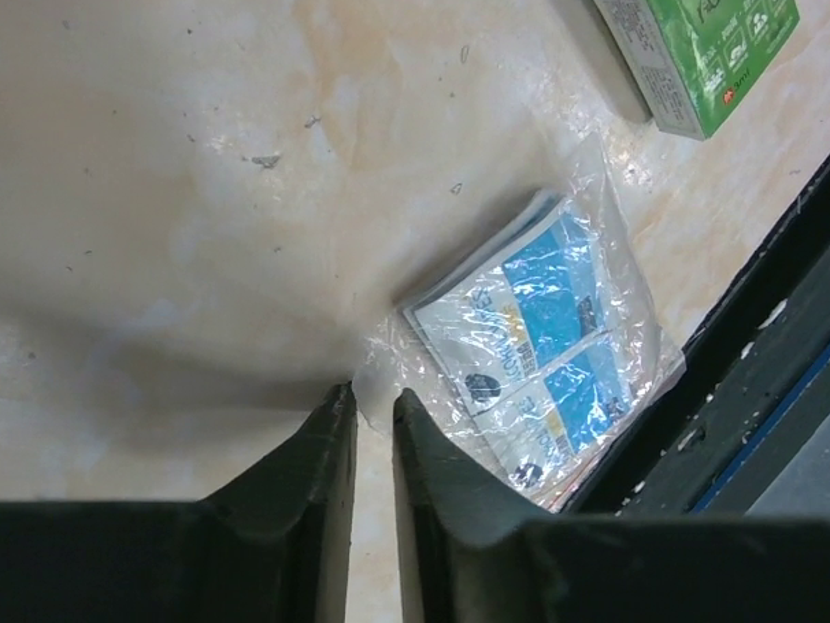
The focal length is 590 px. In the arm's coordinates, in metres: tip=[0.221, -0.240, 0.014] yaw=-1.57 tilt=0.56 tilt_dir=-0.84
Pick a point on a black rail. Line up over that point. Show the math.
Black rail: pixel (821, 273)
Where the gripper would land: (359, 390)
Offset right in the picture ≈ 0.209 m
Offset up in the picture ≈ -0.007 m, ignoring height (the point only appears above the landing spot because of the viewpoint)
Picture right, in the arm's axes = (cos(yaw), sin(yaw)) = (cos(-1.57), sin(-1.57)) = (0.001, -1.000)
Picture up, in the arm's axes = (-sin(yaw), cos(yaw)) = (1.000, 0.001)
Move = offset right * picture right + offset up * picture up = 0.209 * (0.001, -1.000) + (-0.007) * (1.000, 0.001) = (-0.007, -0.209) m
Target = tip + move = (0.221, -0.240) + (-0.007, -0.209) = (0.214, -0.449) m
Distance to move = sqrt((-0.007)^2 + (-0.209)^2) = 0.209 m
Lined up to begin with (within 0.02 m)? 0.209 >= 0.02, so no
